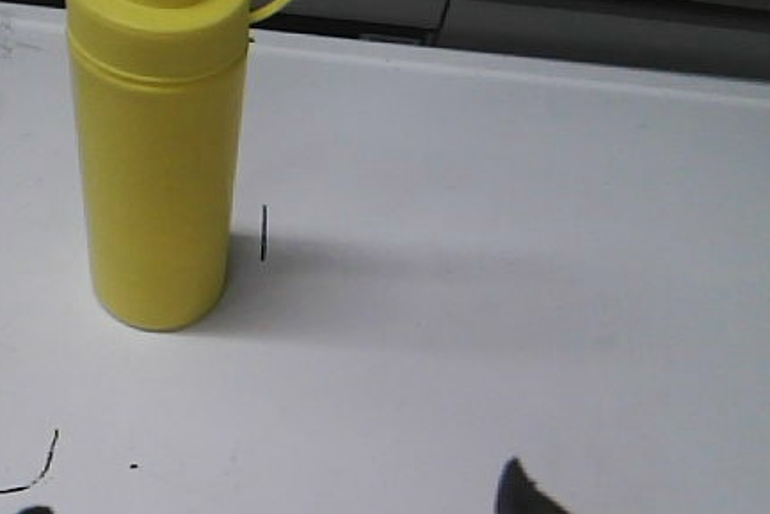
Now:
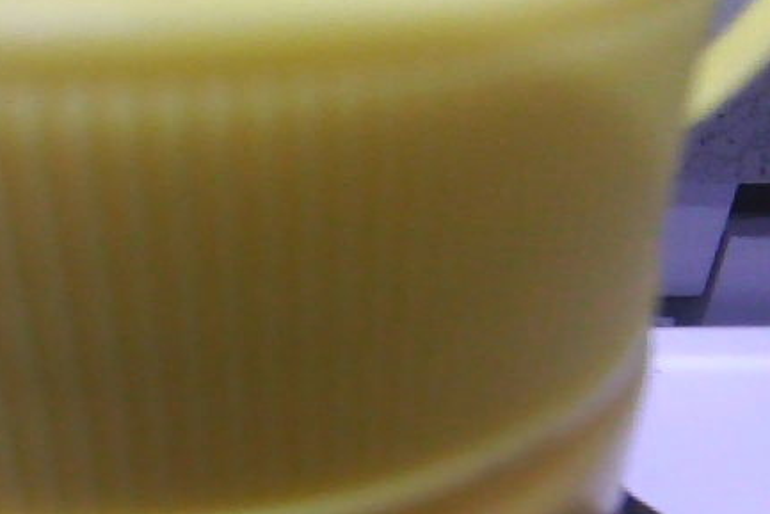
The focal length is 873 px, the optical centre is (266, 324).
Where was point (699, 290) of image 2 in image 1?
[436, 26]
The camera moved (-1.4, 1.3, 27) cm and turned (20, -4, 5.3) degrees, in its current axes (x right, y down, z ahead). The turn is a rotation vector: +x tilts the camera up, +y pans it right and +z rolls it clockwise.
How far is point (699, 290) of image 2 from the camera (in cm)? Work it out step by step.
Match in image 1: (436, 26)
Lens distortion: small
Corrected for the turn = (436, 26) rotated by (-20, 4, -5.3) degrees = (476, 323)
Disparity in x = 476 - 699 = -223 px
Pixels from centre = 476 - 266 = 210 px
Depth = (focal length * move right - pixels from centre * move ahead) / disparity = (873 * (-1.4) - 210 * 27) / (-223) = (-1222.2 - 5670) / (-223) = -6892.2 / (-223) = 30.9 cm
